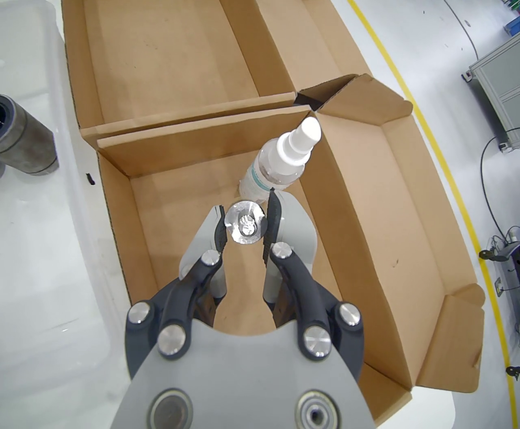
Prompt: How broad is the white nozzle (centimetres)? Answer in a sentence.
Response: It's about 1.7 centimeters across.

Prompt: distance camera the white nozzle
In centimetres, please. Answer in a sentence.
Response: That's 11.9 centimeters.

